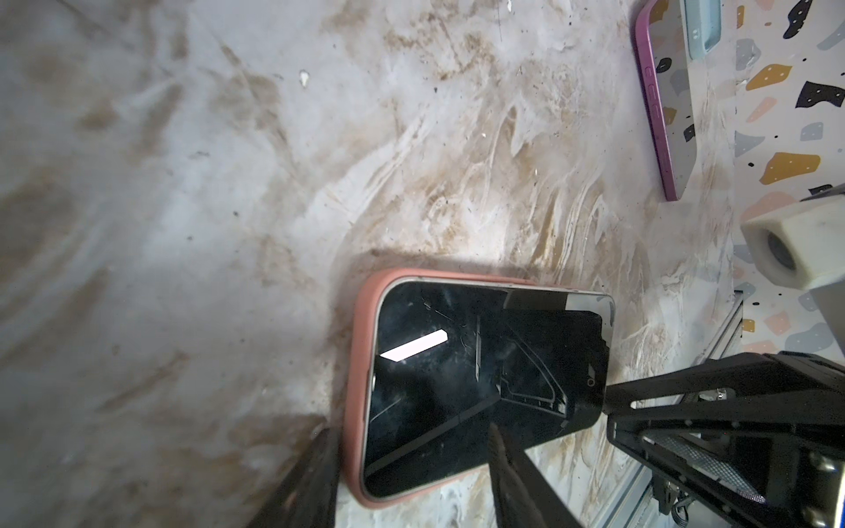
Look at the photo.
<question>Which side of the purple-cased phone located at x=661, y=42 do I put my fingers on to slide it farther from the gripper, right or left, in the camera view? Answer in JSON.</question>
<answer>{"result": "left"}</answer>
<question>Which side of the purple-cased phone located at x=661, y=42 would you tap to send it away from the middle of the picture, left or right? Answer in JSON.</question>
<answer>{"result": "left"}</answer>
